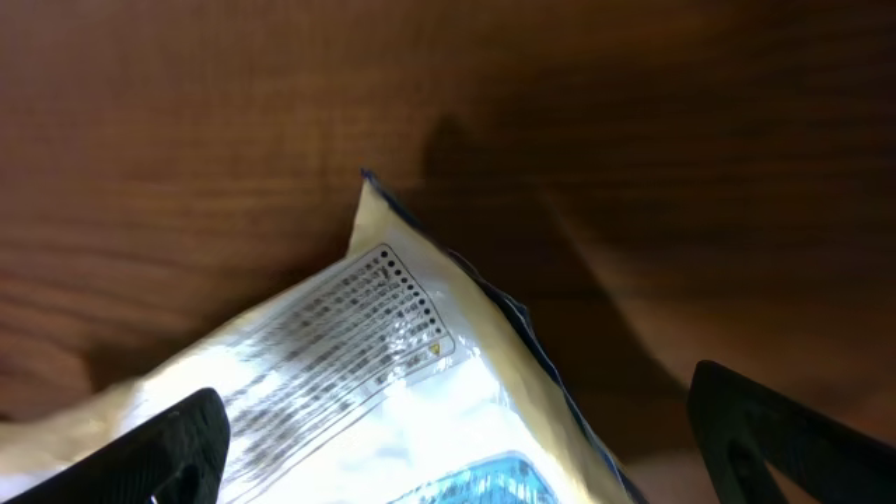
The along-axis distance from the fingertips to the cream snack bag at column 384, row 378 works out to 4 centimetres.
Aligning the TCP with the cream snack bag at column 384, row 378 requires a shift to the left.
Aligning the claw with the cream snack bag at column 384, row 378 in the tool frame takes 2 centimetres to the left and 2 centimetres down.
